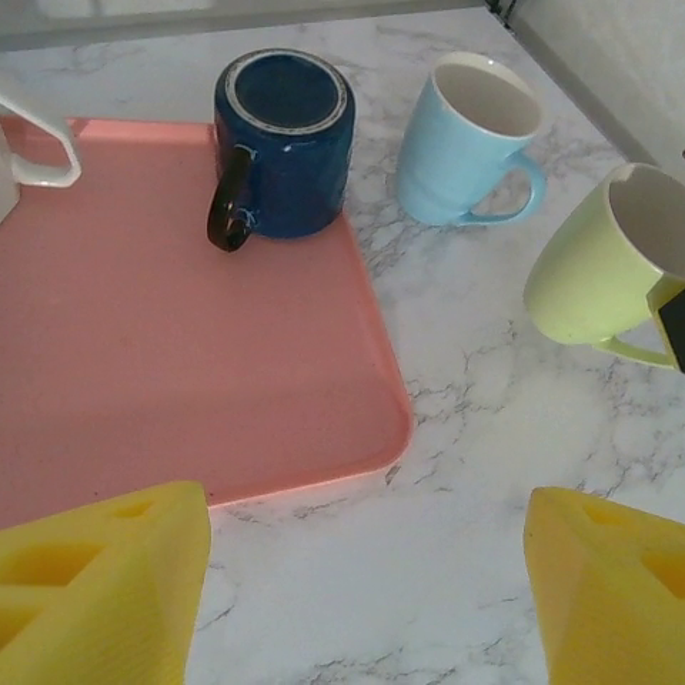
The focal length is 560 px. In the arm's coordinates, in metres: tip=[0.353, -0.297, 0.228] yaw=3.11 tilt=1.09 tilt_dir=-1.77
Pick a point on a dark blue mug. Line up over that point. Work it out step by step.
Dark blue mug: pixel (284, 106)
Spot straight below the gripper: (232, 619)
Offset right in the picture ~ -0.017 m, after correcting for the viewing angle (in raw pixels, the point is right of the landing spot)
Offset up in the picture ~ 0.256 m
Picture right, in the arm's axes = (cos(yaw), sin(yaw)) = (cos(3.11), sin(3.11)) = (-1.000, 0.032)
Picture up, in the arm's axes = (-sin(yaw), cos(yaw)) = (-0.032, -1.000)
Move = offset right * picture right + offset up * picture up = -0.017 * (-1.000, 0.032) + 0.256 * (-0.032, -1.000) = (0.009, -0.257) m
Target = tip + move = (0.353, -0.297) + (0.009, -0.257) = (0.362, -0.554) m
Distance to move = sqrt(0.009**2 + (-0.257)**2) = 0.257 m
Lined up before moving (within 0.02 m)? 0.257 >= 0.02, so no
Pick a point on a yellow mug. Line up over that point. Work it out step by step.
Yellow mug: pixel (652, 236)
Spot straight below the gripper: (232, 619)
Offset right in the picture ~ 0.211 m
Offset up in the picture ~ 0.209 m
Picture right, in the arm's axes = (cos(yaw), sin(yaw)) = (cos(3.11), sin(3.11)) = (-1.000, 0.032)
Picture up, in the arm's axes = (-sin(yaw), cos(yaw)) = (-0.032, -1.000)
Move = offset right * picture right + offset up * picture up = 0.211 * (-1.000, 0.032) + 0.209 * (-0.032, -1.000) = (-0.218, -0.202) m
Target = tip + move = (0.353, -0.297) + (-0.218, -0.202) = (0.135, -0.499) m
Distance to move = sqrt((-0.218)**2 + (-0.202)**2) = 0.297 m
Lined up before moving (within 0.02 m)? 0.297 >= 0.02, so no
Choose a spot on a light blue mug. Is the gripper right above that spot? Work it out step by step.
Light blue mug: pixel (445, 163)
Spot straight below the gripper: (232, 619)
Offset right in the picture ~ 0.096 m
Offset up in the picture ~ 0.275 m
Picture right, in the arm's axes = (cos(yaw), sin(yaw)) = (cos(3.11), sin(3.11)) = (-1.000, 0.032)
Picture up, in the arm's axes = (-sin(yaw), cos(yaw)) = (-0.032, -1.000)
Move = offset right * picture right + offset up * picture up = 0.096 * (-1.000, 0.032) + 0.275 * (-0.032, -1.000) = (-0.105, -0.272) m
Target = tip + move = (0.353, -0.297) + (-0.105, -0.272) = (0.248, -0.569) m
Distance to move = sqrt((-0.105)**2 + (-0.272)**2) = 0.292 m
Lined up (within 0.02 m)? 0.292 >= 0.02, so no
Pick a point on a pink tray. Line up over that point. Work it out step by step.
Pink tray: pixel (97, 356)
Spot straight below the gripper: (232, 619)
Offset right in the picture ~ -0.092 m
Offset up in the picture ~ 0.128 m
Picture right, in the arm's axes = (cos(yaw), sin(yaw)) = (cos(3.11), sin(3.11)) = (-1.000, 0.032)
Picture up, in the arm's axes = (-sin(yaw), cos(yaw)) = (-0.032, -1.000)
Move = offset right * picture right + offset up * picture up = -0.092 * (-1.000, 0.032) + 0.128 * (-0.032, -1.000) = (0.088, -0.131) m
Target = tip + move = (0.353, -0.297) + (0.088, -0.131) = (0.441, -0.428) m
Distance to move = sqrt(0.088**2 + (-0.131)**2) = 0.158 m
Lined up before moving (within 0.02 m)? 0.158 >= 0.02, so no
